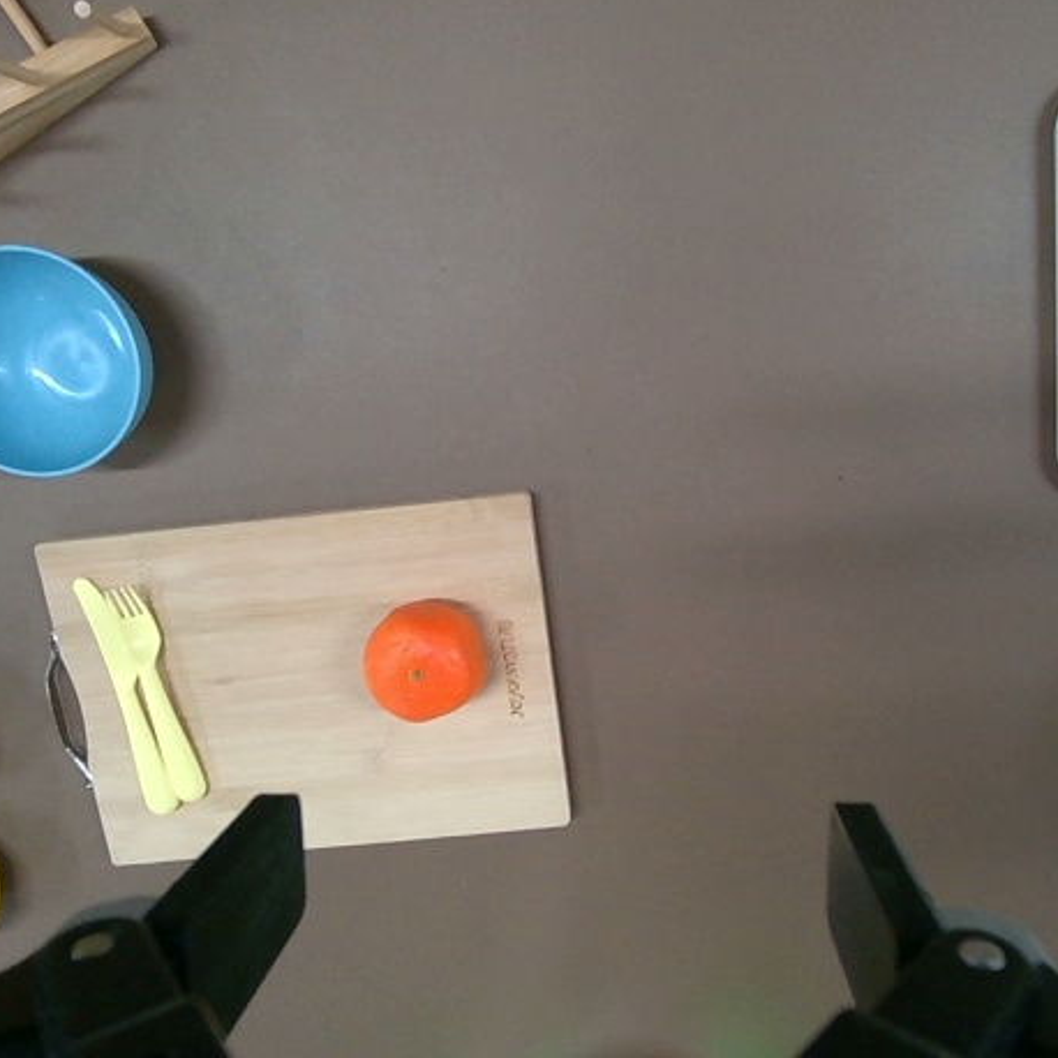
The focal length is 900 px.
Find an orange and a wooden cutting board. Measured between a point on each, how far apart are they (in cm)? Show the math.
Orange: pixel (423, 652), depth ≈ 54.1 cm
Wooden cutting board: pixel (271, 606), depth ≈ 59.4 cm
Difference across the image ≈ 11.6 cm
Depth difference = 59.4 - 54.1 = 5.3 cm
Distance = √(difference across the image² + depth difference²) = √(11.6² + 5.3²) = 12.8 cm
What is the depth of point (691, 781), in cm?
63.5
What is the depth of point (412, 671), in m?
0.543
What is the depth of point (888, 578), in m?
0.609
